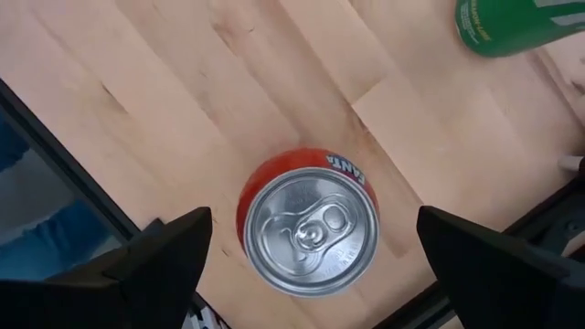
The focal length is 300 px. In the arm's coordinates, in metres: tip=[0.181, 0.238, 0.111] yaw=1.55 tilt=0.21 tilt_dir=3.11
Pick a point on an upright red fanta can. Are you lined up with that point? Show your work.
Upright red fanta can: at (309, 224)
Where the gripper would land: (316, 211)
Error right in the picture ~ -0.003 m
Error up in the picture ~ -0.005 m
Picture right, in the arm's axes = (cos(yaw), sin(yaw)) = (cos(1.55), sin(1.55)) = (0.021, 1.000)
Picture up, in the arm's axes = (-sin(yaw), cos(yaw)) = (-1.000, 0.021)
Move = error right * picture right + error up * picture up = -0.003 * (0.021, 1.000) + (-0.005) * (-1.000, 0.021) = (0.005, -0.003) m
Goal = tip + move = (0.181, 0.238) + (0.005, -0.003) = (0.186, 0.235) m
Length of the move = sqrt(0.005**2 + (-0.003)**2) = 0.006 m
Lined up (within 0.02 m)? 0.006 < 0.02, so yes
